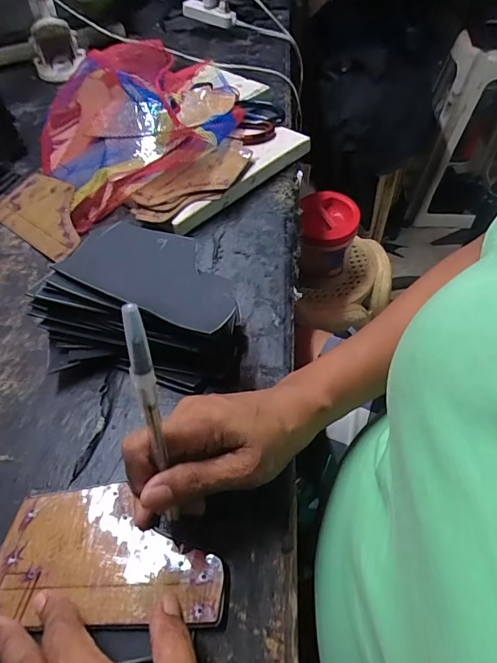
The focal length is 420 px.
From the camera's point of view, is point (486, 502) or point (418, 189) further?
point (418, 189)

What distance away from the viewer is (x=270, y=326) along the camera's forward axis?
373 mm

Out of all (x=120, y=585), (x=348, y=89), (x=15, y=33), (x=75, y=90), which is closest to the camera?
(x=120, y=585)

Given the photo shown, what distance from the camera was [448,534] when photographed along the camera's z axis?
138mm

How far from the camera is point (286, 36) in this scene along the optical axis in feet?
2.51

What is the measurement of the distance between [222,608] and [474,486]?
0.17 meters

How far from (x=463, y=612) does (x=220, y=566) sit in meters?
0.16

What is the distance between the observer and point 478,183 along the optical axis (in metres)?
1.66

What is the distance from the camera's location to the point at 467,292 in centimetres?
17.1

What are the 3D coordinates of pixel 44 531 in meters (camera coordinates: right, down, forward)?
(-0.131, 0.128, 0.268)

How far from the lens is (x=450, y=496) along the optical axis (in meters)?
0.14

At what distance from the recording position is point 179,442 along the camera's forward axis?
0.737 ft

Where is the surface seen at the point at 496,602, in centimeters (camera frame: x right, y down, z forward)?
(7.1, 7.8, 11.8)

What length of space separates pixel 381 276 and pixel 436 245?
83.7 centimetres

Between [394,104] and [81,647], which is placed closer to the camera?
[81,647]

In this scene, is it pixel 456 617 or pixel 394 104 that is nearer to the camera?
pixel 456 617

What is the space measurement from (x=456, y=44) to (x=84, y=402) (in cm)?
146.8

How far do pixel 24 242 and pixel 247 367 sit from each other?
0.29 m

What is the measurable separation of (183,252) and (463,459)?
0.26 meters

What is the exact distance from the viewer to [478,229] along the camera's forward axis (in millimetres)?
1554

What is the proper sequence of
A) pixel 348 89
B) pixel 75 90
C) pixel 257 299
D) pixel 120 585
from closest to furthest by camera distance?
pixel 120 585
pixel 257 299
pixel 75 90
pixel 348 89

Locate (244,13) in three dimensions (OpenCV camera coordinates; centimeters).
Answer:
(-0.8, -61.1, 81.1)

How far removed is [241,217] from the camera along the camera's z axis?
0.47 meters
